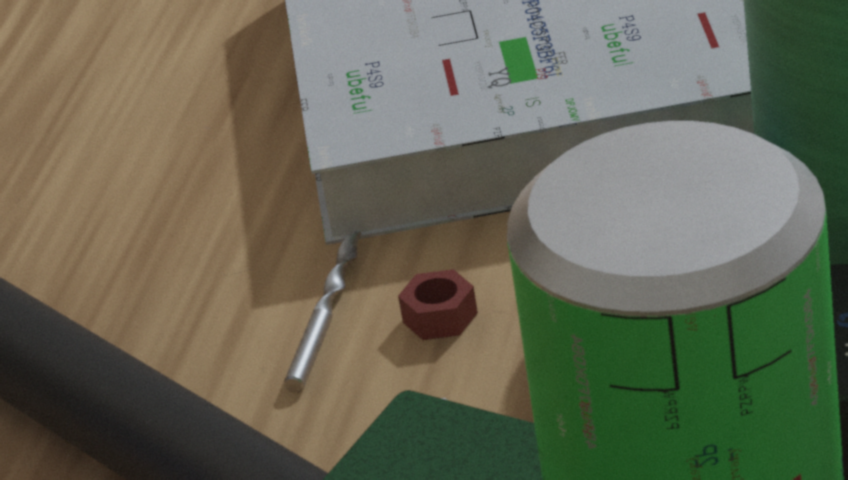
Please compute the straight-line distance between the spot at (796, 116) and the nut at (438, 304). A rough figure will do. 0.10 meters
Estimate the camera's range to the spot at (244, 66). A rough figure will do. 0.76 meters
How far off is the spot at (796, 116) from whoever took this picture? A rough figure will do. 0.59 meters
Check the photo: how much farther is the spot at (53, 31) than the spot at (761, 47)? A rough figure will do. 0.20 meters
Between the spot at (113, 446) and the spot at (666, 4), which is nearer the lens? the spot at (113, 446)
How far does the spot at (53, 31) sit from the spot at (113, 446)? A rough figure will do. 0.23 meters
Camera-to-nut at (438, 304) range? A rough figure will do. 0.64 meters
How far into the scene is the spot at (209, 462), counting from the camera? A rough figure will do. 0.58 meters
